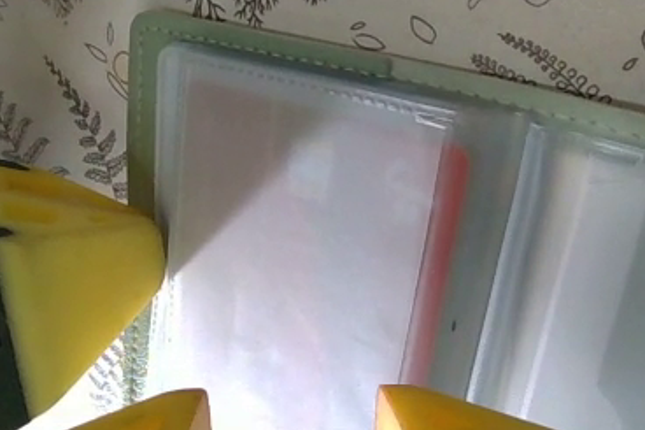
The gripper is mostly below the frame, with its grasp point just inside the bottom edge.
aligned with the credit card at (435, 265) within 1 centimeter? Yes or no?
No.
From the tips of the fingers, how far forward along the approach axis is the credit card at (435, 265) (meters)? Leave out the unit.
0.022
